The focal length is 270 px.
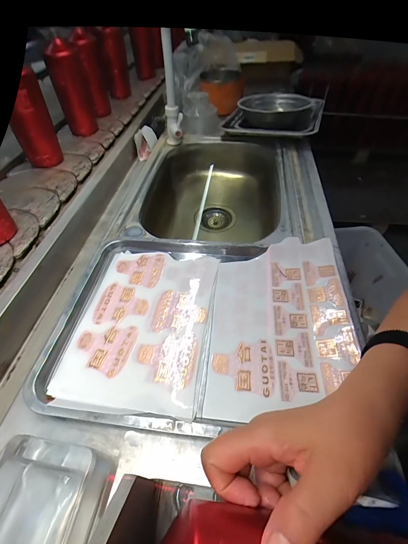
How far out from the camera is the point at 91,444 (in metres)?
0.287

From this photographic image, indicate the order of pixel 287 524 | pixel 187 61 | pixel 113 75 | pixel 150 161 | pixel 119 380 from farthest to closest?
pixel 113 75
pixel 187 61
pixel 150 161
pixel 119 380
pixel 287 524

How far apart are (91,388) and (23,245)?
27.9 cm

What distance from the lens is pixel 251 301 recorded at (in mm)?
398

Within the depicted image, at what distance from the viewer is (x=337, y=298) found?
377mm

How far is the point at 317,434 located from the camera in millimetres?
172

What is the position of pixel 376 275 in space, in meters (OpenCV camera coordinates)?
(0.759, 0.014, 1.182)

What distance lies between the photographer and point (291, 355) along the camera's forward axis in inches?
13.39

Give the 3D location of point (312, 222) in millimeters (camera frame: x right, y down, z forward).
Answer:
(207, -93, 511)

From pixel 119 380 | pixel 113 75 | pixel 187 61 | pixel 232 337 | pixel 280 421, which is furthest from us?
pixel 113 75

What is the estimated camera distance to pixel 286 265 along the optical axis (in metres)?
0.437

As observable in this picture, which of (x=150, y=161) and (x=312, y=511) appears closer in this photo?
(x=312, y=511)

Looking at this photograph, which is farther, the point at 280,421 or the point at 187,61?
the point at 187,61

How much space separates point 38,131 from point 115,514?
0.690 m

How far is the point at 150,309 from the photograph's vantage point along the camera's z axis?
39.5 centimetres

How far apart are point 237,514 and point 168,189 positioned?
797 mm

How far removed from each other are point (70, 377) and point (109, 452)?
100 mm

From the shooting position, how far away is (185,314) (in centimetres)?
38.7

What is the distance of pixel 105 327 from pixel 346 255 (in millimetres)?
1185

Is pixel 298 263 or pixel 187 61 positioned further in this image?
pixel 187 61

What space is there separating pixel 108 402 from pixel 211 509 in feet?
0.592

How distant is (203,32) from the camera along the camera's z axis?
81.7cm

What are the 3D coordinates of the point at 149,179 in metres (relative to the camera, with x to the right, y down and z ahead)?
(-0.135, -0.227, 0.662)
